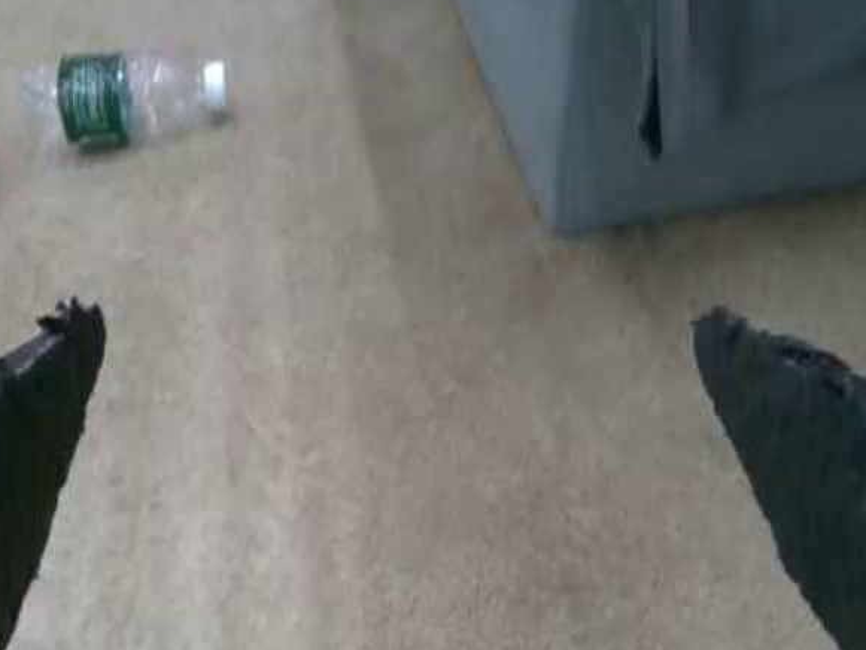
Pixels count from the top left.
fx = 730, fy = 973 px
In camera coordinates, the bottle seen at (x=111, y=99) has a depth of 64.6 cm.
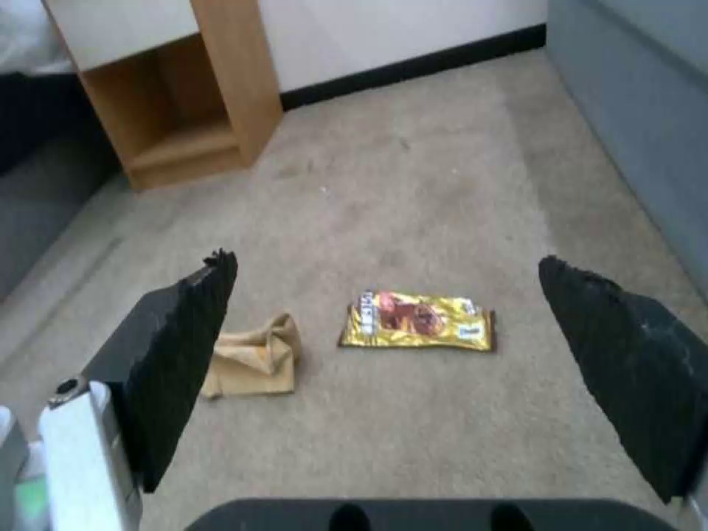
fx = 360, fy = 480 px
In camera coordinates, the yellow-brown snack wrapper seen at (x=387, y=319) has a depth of 50.3 cm.
